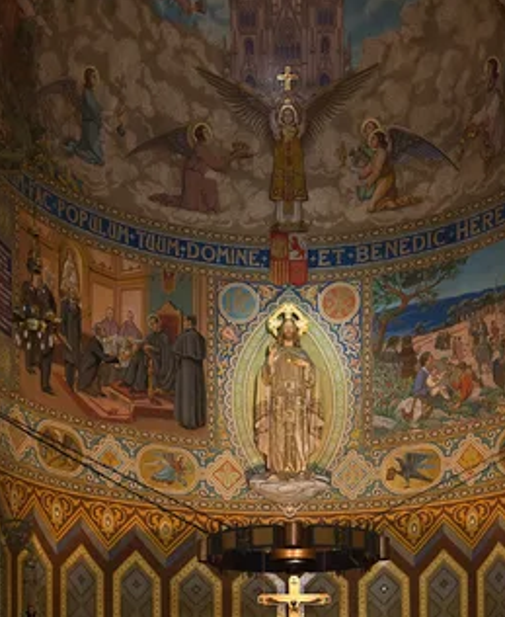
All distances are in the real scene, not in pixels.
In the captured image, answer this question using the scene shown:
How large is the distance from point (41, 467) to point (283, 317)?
14.8 feet

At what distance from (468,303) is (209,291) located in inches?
140

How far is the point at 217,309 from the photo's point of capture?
91.1 feet

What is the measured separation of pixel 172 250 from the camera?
2750 centimetres

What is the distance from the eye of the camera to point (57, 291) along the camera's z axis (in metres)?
25.9

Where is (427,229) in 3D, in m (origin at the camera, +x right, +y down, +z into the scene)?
(2.37, -1.07, 27.38)

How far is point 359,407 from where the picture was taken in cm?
2746

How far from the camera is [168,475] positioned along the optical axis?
26811mm

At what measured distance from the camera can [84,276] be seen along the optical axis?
26.5 meters

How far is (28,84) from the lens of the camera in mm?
25704

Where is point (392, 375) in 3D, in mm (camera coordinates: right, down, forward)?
(1896, 908, 27412)

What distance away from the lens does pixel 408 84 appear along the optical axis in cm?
2749

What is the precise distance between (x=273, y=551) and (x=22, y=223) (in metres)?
5.34

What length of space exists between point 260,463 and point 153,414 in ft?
5.27

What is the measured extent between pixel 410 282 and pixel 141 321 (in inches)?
144

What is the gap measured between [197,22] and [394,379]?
5.52 m

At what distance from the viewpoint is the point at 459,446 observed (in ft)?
86.6

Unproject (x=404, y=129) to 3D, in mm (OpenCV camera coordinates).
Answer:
(2069, -2427, 27619)
